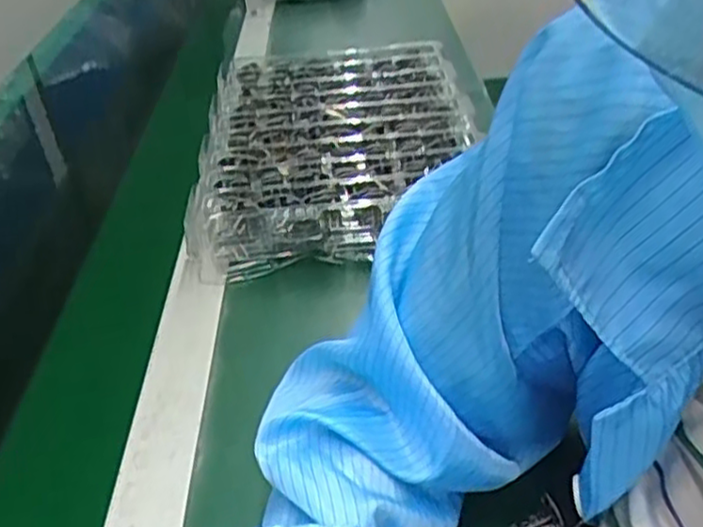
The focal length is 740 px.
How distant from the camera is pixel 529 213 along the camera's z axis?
0.29 m

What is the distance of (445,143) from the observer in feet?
2.38

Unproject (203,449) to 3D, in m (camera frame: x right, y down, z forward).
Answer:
(-0.096, 0.121, 0.481)

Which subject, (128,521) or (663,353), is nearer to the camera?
(663,353)

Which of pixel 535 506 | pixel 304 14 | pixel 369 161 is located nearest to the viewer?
pixel 535 506

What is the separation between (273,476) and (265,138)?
44.9 cm

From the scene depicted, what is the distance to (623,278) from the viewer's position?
243mm

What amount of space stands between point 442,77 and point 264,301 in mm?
369

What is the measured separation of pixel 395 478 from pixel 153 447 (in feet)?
0.65

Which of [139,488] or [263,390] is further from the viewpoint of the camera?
[263,390]

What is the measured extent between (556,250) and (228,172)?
19.43 inches

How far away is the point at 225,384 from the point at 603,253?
35.4cm

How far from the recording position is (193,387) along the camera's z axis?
55.0cm

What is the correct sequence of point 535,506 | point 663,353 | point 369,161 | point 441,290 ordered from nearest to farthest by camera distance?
point 663,353, point 441,290, point 535,506, point 369,161

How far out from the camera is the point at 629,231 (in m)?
0.24

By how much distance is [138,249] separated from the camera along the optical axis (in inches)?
34.50

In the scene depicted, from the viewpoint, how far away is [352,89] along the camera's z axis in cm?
84.5

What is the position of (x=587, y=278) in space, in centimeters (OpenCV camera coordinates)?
(7.7, 0.5, 24.0)

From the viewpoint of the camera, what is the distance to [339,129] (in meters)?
0.75

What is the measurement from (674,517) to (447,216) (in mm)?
156

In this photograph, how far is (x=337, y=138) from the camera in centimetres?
73.8

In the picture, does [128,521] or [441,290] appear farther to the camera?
[128,521]

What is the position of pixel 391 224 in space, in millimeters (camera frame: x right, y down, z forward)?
(22, -21, 393)
